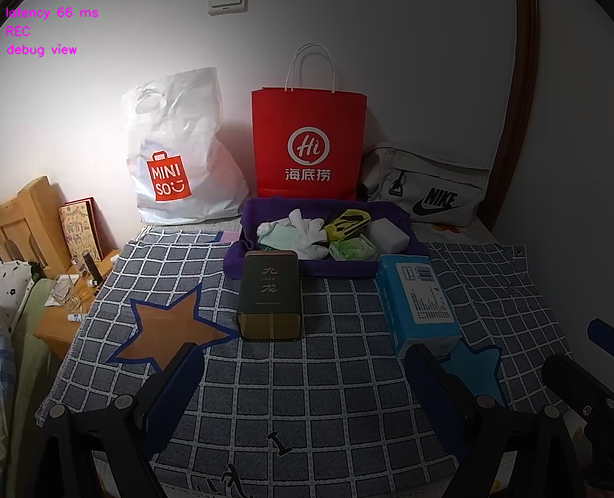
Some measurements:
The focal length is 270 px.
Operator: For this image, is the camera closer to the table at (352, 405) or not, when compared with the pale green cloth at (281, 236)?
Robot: Yep.
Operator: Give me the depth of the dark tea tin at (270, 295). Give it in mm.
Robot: 324
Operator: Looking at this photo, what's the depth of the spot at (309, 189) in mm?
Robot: 581
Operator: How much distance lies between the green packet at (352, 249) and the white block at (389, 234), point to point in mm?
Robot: 98
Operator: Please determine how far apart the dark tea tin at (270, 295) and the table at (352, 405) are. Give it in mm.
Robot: 169
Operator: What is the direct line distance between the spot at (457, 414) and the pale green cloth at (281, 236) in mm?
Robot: 436
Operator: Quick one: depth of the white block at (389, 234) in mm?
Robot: 499
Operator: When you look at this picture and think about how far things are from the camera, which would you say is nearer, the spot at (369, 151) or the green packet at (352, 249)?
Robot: green packet at (352, 249)
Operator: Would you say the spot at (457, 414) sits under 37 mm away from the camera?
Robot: Nope.
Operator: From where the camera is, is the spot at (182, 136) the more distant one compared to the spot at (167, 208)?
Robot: Nope.
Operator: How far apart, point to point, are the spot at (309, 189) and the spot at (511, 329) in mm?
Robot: 501
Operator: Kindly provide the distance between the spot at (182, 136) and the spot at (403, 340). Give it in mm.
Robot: 476
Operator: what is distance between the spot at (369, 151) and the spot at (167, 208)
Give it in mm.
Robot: 468
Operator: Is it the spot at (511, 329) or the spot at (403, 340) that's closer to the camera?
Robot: spot at (403, 340)
